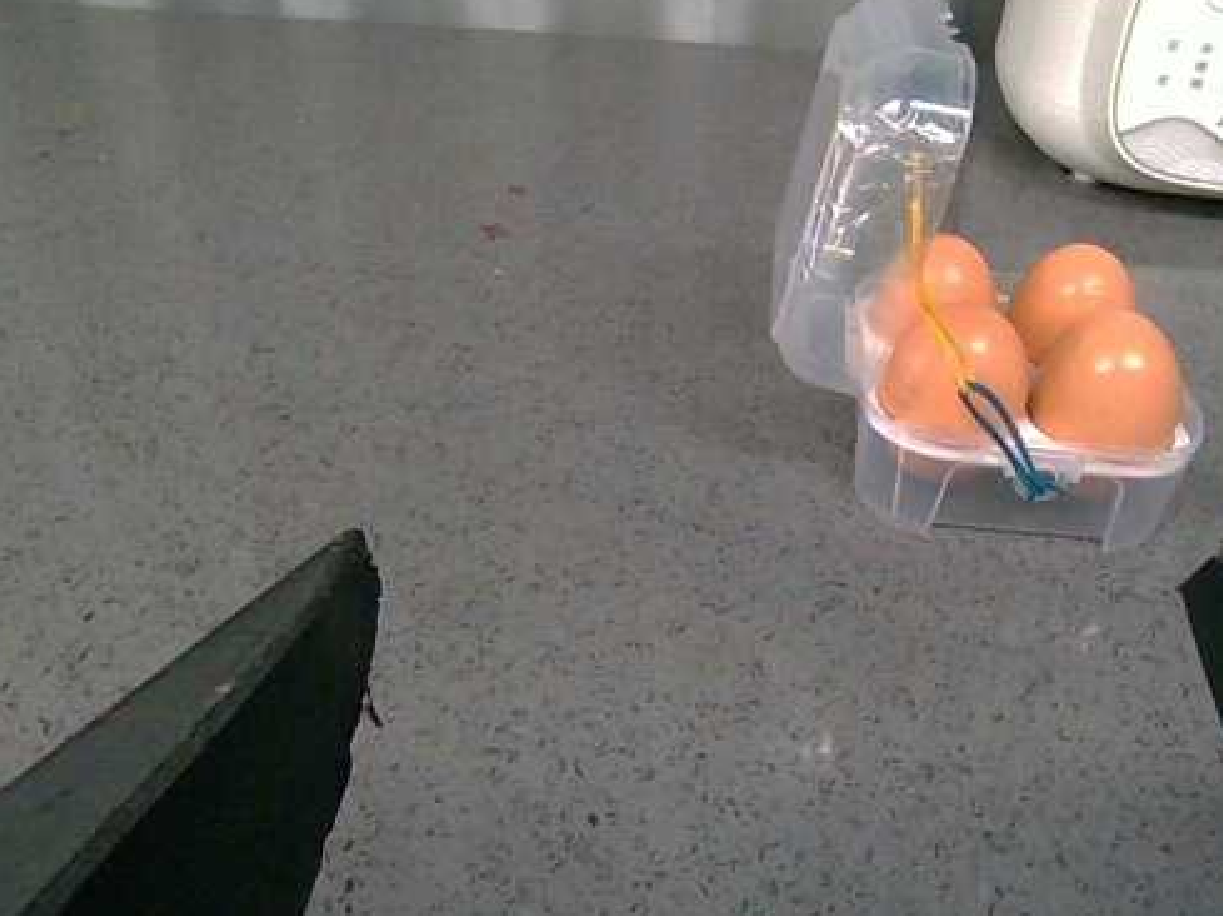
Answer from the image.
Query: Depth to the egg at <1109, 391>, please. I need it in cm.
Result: The distance from the camera to the egg at <1109, 391> is 27 centimeters.
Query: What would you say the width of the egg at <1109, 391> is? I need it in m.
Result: The physical width of the egg at <1109, 391> comes out to 0.04 meters.
